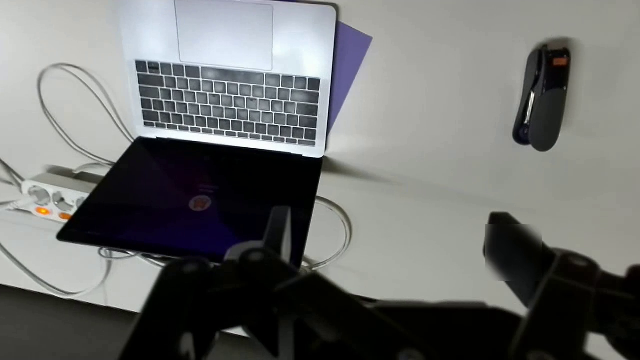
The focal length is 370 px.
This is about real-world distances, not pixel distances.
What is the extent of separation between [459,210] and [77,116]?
64.3 centimetres

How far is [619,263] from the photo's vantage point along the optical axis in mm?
612

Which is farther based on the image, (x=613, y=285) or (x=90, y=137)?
(x=90, y=137)

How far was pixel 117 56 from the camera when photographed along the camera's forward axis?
549 millimetres

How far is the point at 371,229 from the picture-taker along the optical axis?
634 millimetres

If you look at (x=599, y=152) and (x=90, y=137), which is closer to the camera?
(x=599, y=152)

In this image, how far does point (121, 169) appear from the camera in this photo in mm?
538

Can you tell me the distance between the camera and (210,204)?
49.4 centimetres

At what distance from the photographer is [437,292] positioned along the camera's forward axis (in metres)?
0.68

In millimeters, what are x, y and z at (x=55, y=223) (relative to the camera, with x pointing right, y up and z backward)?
(-515, -81, -706)

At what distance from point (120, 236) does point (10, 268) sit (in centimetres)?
54.9

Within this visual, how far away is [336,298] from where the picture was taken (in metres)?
0.09

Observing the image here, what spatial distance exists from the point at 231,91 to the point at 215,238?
22.4 cm

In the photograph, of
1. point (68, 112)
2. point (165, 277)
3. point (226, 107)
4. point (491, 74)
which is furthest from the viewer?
point (68, 112)

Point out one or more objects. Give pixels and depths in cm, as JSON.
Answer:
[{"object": "lid", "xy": [180, 190], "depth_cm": 51.2}]

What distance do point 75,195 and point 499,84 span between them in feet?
2.25

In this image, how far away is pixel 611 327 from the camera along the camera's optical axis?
11.5 cm

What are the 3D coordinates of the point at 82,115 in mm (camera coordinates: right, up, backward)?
(-391, 108, -598)
